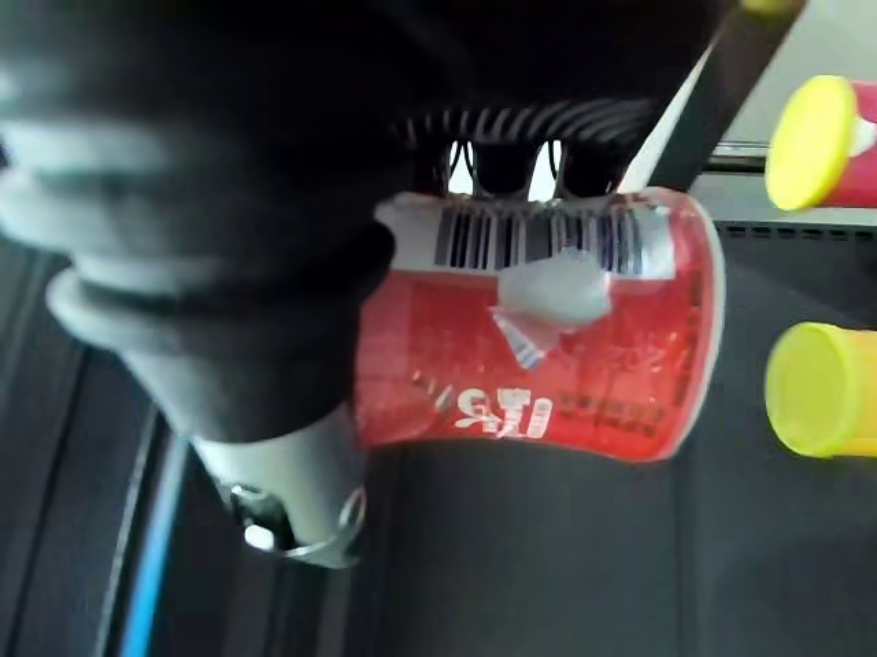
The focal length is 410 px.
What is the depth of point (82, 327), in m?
0.054
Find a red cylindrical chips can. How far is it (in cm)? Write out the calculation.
Location: (574, 368)
Opposite edges: (534, 442), (546, 201)
Apparent size = sqrt((546 - 534)^2 + (442 - 201)^2) = 241 px
Real size ≈ 5.3 cm
Depth = focal length * real size / apparent size = 410 * 5.3 / 241 = 9.0 cm
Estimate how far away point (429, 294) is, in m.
0.085
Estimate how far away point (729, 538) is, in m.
0.399
